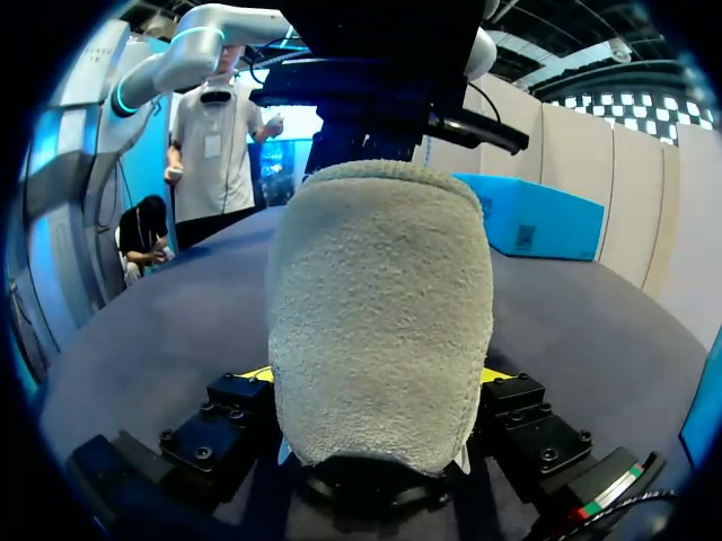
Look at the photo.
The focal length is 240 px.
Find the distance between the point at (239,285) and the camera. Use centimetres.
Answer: 25.4 cm.
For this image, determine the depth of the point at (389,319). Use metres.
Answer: 0.051 m.
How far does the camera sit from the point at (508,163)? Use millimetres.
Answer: 1604 mm.
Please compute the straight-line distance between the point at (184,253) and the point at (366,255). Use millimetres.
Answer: 502 mm.
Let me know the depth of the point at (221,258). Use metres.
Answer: 0.337 m.
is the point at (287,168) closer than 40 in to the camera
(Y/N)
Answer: N.
